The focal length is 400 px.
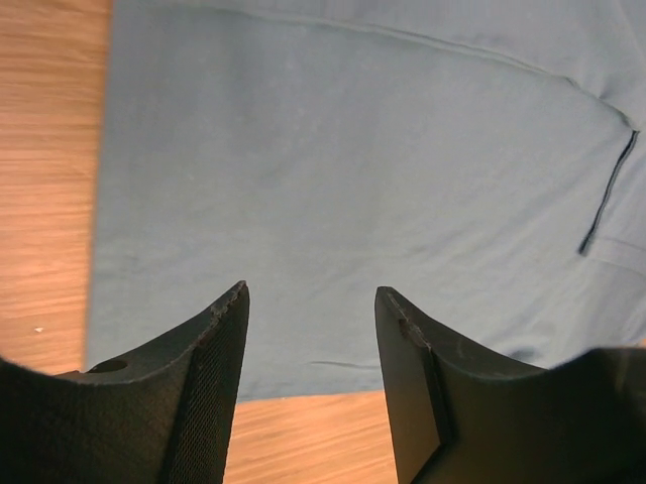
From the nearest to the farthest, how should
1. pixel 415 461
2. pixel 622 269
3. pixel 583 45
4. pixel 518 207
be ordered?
pixel 415 461
pixel 583 45
pixel 518 207
pixel 622 269

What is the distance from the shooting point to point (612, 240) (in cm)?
39.5

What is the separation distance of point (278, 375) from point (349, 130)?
193 mm

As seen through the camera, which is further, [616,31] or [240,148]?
[616,31]

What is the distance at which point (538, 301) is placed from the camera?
39.5cm

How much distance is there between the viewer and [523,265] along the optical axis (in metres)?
0.361

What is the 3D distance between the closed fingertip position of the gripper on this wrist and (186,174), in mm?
116

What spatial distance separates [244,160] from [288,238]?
0.195ft

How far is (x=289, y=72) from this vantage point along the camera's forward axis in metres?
0.215

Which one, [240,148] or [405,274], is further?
[405,274]

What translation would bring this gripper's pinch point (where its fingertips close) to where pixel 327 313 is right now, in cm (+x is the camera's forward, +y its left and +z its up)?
(15.2, -0.6, -3.4)

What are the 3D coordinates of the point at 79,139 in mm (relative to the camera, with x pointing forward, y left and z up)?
(193, 121, 52)

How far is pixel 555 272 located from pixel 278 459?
0.317 m

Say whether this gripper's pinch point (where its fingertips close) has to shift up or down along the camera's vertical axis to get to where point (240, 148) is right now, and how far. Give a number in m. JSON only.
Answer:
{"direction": "up", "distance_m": 0.072}

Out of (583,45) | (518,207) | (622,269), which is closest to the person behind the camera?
(583,45)

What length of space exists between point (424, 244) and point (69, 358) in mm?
253

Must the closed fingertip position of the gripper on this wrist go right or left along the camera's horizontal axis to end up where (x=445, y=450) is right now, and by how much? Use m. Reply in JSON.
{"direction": "right", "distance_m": 0.026}

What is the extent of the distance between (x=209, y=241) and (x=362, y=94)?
0.128 meters

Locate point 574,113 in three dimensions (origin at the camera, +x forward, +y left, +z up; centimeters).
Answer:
(30.3, -19.4, 10.1)

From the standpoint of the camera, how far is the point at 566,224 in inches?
14.05

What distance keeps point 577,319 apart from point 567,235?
13.1cm

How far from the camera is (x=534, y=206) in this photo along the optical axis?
0.332 metres

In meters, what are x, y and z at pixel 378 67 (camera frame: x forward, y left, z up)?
(0.232, -0.032, 0.104)

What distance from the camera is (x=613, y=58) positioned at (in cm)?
29.3

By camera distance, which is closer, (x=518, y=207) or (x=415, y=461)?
(x=415, y=461)

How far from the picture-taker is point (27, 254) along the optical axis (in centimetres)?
20.8

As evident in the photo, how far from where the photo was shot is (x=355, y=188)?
0.861ft
